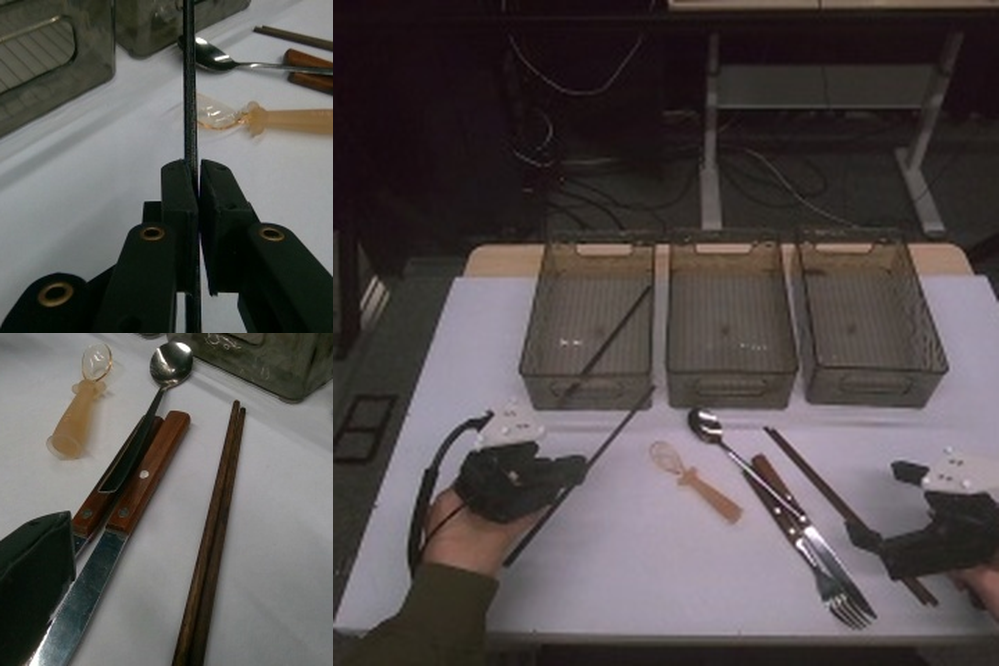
Which would the camera see as farther away: the spoon near column 167, row 365 or the brown chopsticks near column 212, row 521? Answer: spoon
The spot at pixel column 25, row 597 and the spot at pixel column 142, row 538: which is further from the camera? Answer: spot at pixel column 142, row 538
From where the camera is, is the spot at pixel column 131, row 462 the more distant one compared to the spot at pixel column 251, row 627? True or false? Answer: True.
How far does the camera sit from the spot at pixel column 89, row 462? Measure in mm. Number only. Answer: 197
Is the separation between the spot at pixel column 83, row 458 and the camera under 500 millimetres? True or false? Answer: True.
What distance is the spot at pixel column 85, row 495 from the camera at? Measure in mm. Number only. Answer: 179
